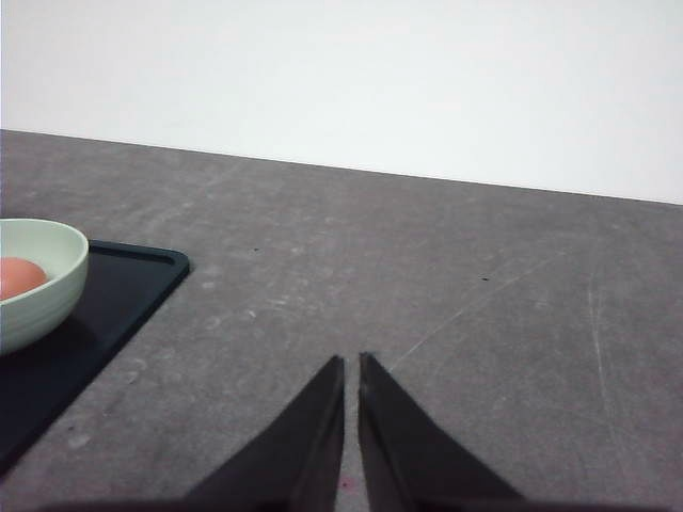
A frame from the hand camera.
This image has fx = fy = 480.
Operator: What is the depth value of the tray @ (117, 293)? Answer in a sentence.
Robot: In camera coordinates, the tray @ (117, 293) has a depth of 39.1 cm.
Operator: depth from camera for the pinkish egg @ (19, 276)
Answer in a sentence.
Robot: The depth of the pinkish egg @ (19, 276) is 33.3 cm.
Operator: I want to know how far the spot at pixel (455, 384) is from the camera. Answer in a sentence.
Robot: From the lens, the spot at pixel (455, 384) is about 33.0 cm away.
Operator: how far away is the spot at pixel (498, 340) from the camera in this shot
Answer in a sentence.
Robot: The picture puts the spot at pixel (498, 340) at a depth of 37.8 cm.
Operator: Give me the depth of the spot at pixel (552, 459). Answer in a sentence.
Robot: Measured from the camera, the spot at pixel (552, 459) is 28.0 cm away.
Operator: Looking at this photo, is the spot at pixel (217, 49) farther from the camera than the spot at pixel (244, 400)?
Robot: Yes
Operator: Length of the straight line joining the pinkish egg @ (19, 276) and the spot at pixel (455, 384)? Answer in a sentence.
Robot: As the crow flies, the pinkish egg @ (19, 276) to the spot at pixel (455, 384) is 30.8 cm.
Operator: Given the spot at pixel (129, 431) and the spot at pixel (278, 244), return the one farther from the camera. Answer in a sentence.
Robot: From the camera's viewpoint, the farther of the spot at pixel (129, 431) and the spot at pixel (278, 244) is the spot at pixel (278, 244).
